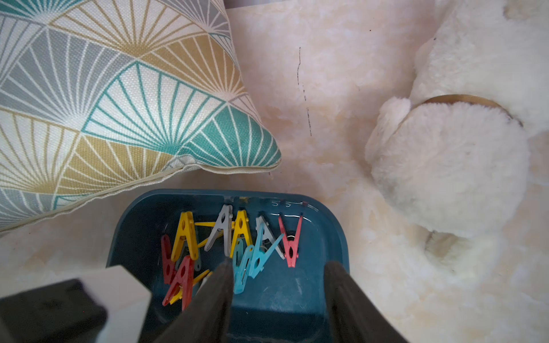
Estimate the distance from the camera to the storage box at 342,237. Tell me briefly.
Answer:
I'd estimate 7.1 inches.
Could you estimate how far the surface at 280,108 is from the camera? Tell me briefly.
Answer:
The camera is 11.6 inches from the surface at 280,108.
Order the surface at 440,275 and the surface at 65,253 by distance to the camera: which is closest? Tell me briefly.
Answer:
The surface at 440,275 is the nearer one.
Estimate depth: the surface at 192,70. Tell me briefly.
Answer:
The depth is 6.6 inches.
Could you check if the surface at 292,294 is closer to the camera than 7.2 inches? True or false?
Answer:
false
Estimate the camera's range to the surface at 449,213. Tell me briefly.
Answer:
The camera is 6.0 inches from the surface at 449,213.
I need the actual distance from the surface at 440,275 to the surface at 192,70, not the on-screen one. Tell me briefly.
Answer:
12.9 inches
